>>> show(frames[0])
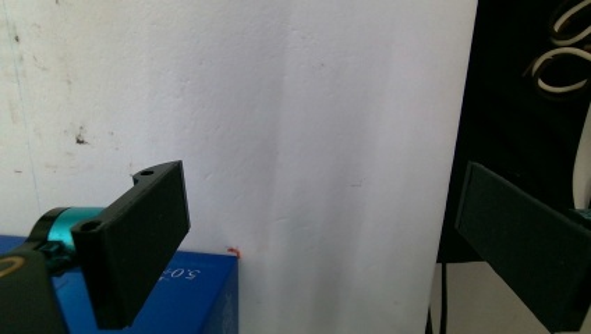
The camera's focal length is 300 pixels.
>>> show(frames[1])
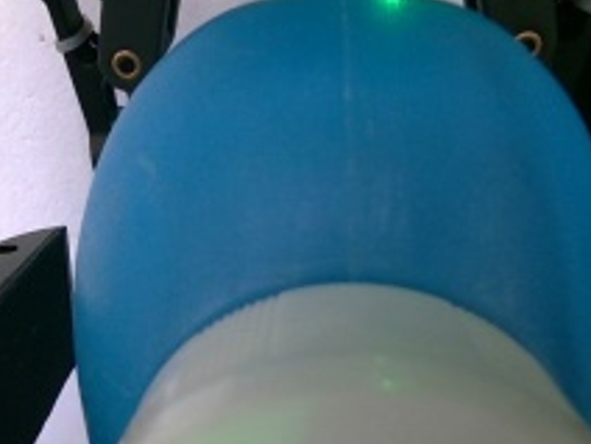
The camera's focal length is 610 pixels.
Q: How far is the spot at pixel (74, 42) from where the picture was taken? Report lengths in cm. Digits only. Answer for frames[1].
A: 14.0
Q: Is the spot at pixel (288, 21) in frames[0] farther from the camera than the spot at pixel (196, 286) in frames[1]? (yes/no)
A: Yes.
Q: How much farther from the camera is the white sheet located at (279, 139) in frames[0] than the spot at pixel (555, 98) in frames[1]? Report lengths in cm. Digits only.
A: 11.6
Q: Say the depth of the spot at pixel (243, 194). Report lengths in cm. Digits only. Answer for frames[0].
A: 21.3
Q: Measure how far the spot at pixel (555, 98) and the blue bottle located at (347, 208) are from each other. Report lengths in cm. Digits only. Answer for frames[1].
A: 3.4
